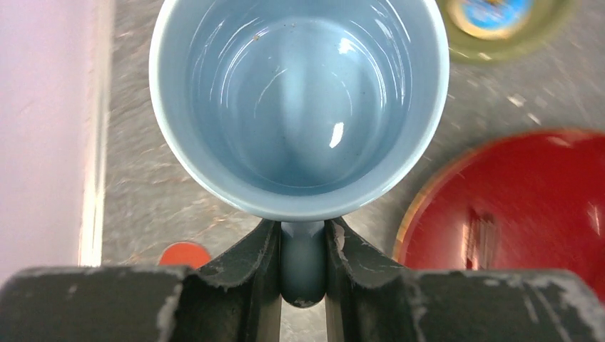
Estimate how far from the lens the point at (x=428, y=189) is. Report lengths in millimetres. 321mm.
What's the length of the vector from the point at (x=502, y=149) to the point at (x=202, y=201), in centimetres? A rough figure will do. 34cm.
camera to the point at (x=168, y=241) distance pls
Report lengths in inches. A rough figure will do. 15in.
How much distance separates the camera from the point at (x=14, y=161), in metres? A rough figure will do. 0.37m.
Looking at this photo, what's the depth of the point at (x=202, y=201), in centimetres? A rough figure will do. 38cm.
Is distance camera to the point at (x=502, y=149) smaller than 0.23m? No.
